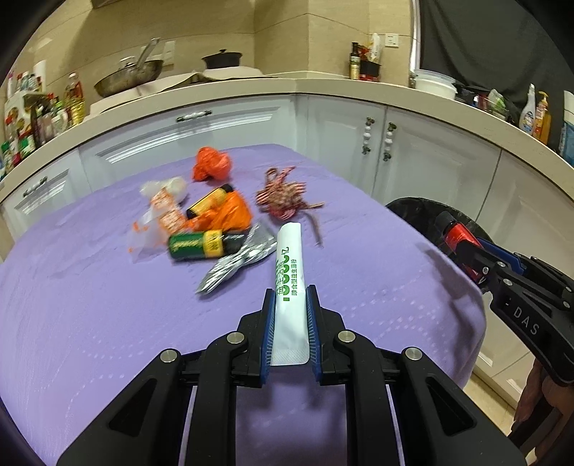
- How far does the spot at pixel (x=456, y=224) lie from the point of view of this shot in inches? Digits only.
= 5.9
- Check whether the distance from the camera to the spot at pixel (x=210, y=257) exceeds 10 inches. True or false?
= false
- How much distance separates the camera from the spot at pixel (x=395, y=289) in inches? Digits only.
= 6.4
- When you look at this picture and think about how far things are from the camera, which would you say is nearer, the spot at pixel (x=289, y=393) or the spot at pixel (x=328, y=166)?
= spot at pixel (x=289, y=393)
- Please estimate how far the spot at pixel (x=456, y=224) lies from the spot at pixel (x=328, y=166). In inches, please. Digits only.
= 27.5
